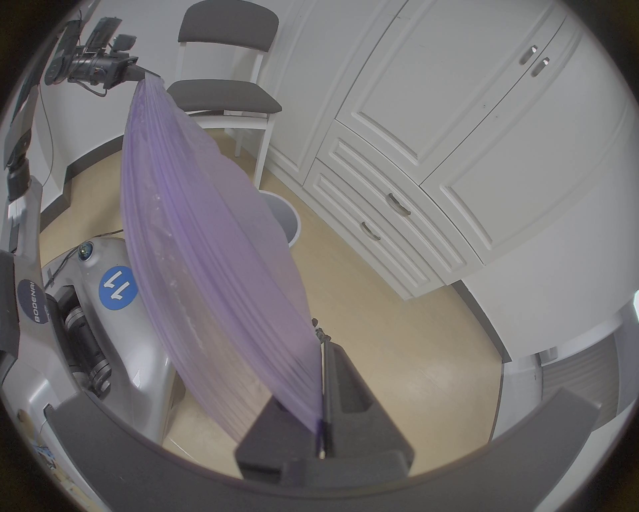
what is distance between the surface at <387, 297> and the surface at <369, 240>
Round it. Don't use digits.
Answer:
Thirty-one centimetres.
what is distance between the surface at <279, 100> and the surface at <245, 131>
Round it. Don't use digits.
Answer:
Thirty-two centimetres.
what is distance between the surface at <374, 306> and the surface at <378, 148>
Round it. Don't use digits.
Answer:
Sixty-six centimetres.
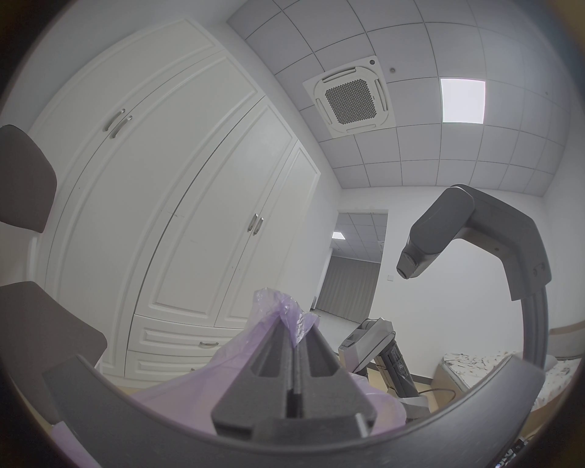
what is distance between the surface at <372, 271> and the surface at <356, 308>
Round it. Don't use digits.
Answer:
One hundred forty-seven centimetres.
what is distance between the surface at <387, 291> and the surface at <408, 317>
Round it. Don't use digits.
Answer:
Forty-seven centimetres.
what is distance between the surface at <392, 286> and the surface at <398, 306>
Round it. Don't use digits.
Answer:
Thirty centimetres.
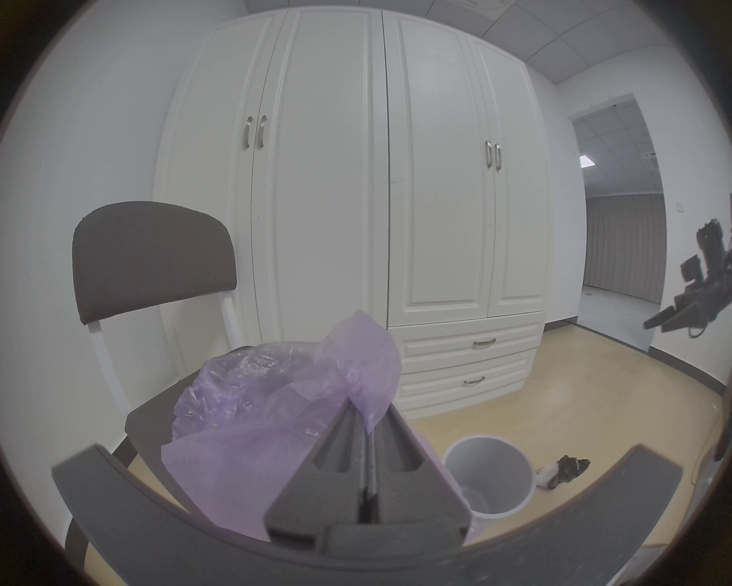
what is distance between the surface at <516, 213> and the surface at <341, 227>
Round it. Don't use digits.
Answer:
Sixty-six centimetres.
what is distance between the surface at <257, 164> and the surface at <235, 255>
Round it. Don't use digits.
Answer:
Twenty-seven centimetres.
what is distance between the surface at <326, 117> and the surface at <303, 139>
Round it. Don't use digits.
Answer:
Ten centimetres.
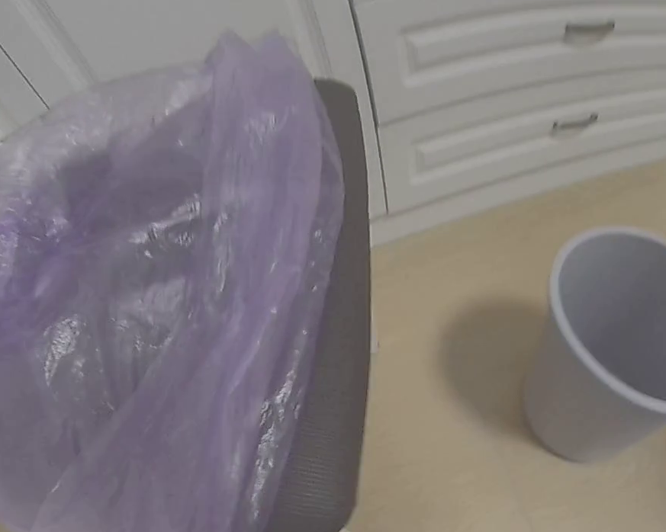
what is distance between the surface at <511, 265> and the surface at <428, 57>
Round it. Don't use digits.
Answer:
Thirty-eight centimetres.
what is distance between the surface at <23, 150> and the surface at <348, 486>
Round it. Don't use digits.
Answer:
Thirty-three centimetres.
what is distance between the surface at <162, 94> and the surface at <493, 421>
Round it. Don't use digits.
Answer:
Fifty-seven centimetres.
